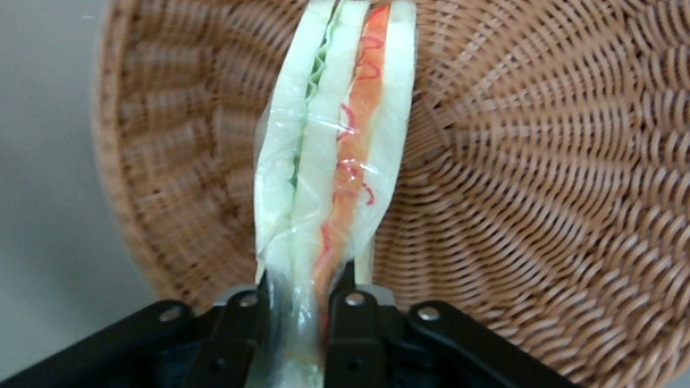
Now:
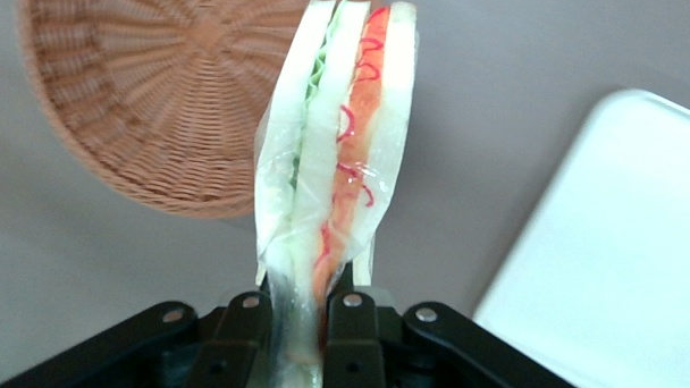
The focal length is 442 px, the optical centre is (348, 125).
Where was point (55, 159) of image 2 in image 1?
[89, 208]
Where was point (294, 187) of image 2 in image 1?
moved
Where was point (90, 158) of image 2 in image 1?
[158, 271]
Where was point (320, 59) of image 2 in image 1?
moved
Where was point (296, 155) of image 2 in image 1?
moved
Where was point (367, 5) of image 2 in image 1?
moved
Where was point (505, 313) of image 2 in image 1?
out of view
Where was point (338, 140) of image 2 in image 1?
moved
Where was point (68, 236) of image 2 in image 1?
[78, 313]
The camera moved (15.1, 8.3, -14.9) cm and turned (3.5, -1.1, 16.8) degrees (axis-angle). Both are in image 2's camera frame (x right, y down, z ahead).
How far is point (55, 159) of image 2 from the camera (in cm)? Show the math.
Match in image 1: (89, 208)
Lens distortion: small
Corrected for the turn = (89, 208) rotated by (-3.5, 1.1, -16.8) degrees = (135, 306)
Shift in y = 306 - 159 = 147 px
Pixels from centre = 306 - 125 = 181 px
Depth = (focal length · move down - pixels from centre · move ahead) / shift = (442 · 8.3 - 181 · (-14.9)) / 147 = (3668.6 - (-2696.9)) / 147 = 6365.5 / 147 = 43.3 cm
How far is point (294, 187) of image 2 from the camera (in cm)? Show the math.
Match in image 1: it moved, so can't triangulate
Depth ≈ 14.9 cm
